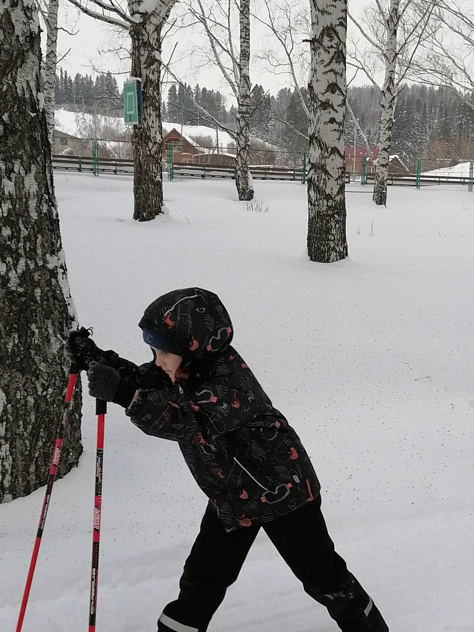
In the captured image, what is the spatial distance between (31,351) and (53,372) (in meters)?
0.16

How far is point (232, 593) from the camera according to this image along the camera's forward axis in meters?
3.56

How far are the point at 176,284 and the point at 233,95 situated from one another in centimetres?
1545

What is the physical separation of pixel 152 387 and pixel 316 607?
5.02 feet

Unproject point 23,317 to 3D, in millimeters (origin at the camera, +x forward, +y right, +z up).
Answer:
(4029, -1119, -21)

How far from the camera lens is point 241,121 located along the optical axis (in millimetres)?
18640

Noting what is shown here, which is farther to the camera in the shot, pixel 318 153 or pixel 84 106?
pixel 84 106

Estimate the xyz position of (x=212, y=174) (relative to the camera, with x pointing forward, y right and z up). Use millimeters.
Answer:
(30603, -895, 5771)

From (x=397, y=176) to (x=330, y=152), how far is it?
86.9 ft

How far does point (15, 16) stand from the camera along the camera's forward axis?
390 centimetres

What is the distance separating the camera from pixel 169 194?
19.6 metres

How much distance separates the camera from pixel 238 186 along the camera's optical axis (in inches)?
782

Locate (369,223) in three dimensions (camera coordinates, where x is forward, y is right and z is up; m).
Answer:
(14.00, 2.59, 1.78)

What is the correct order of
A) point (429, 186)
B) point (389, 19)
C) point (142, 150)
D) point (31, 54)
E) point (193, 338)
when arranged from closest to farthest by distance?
1. point (193, 338)
2. point (31, 54)
3. point (142, 150)
4. point (389, 19)
5. point (429, 186)

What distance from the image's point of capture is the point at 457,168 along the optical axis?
42.8 meters

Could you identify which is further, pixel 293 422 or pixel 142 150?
pixel 142 150

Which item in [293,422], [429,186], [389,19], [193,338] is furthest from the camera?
[429,186]

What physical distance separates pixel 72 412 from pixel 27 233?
106cm

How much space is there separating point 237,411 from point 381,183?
719 inches

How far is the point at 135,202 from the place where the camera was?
11.8 metres

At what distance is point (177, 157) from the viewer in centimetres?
4544

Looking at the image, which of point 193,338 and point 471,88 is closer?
point 193,338

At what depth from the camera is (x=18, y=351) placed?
13.2ft
